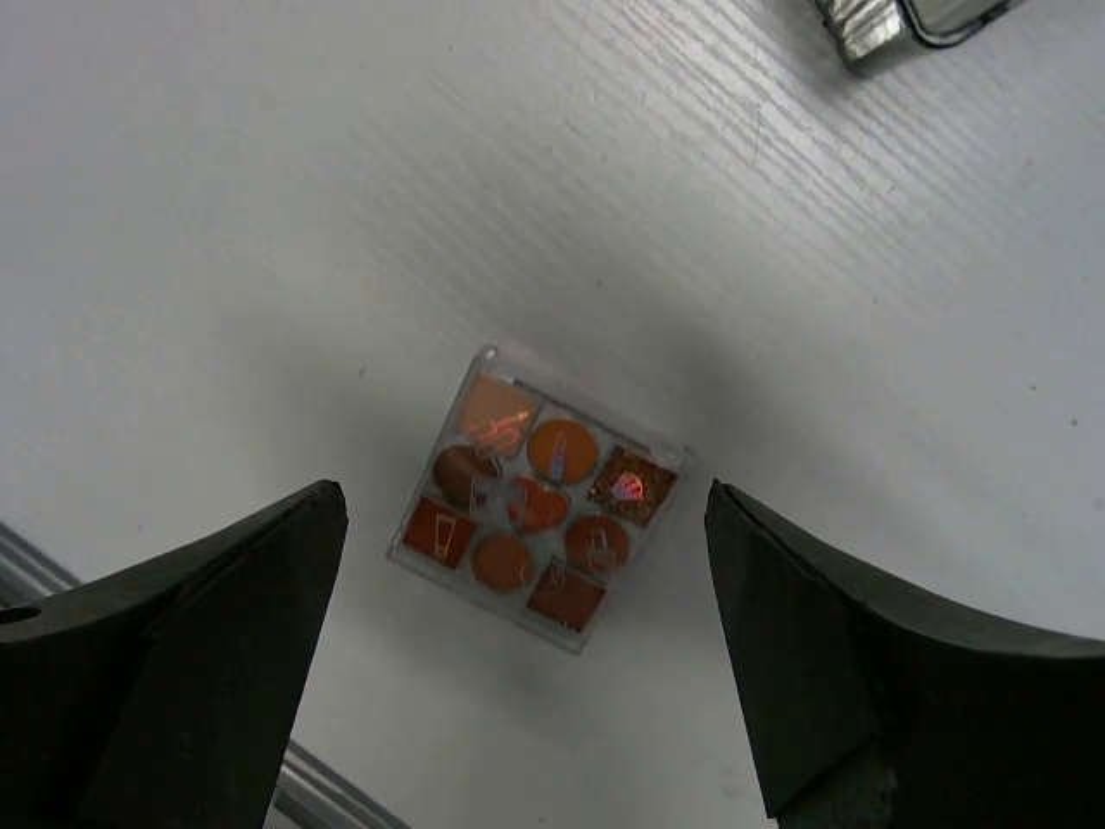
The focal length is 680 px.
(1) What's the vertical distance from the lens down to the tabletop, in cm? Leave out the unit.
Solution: 17.7
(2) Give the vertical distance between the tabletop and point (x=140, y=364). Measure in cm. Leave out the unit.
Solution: 0.0
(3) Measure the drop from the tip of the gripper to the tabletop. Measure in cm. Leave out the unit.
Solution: 4.3
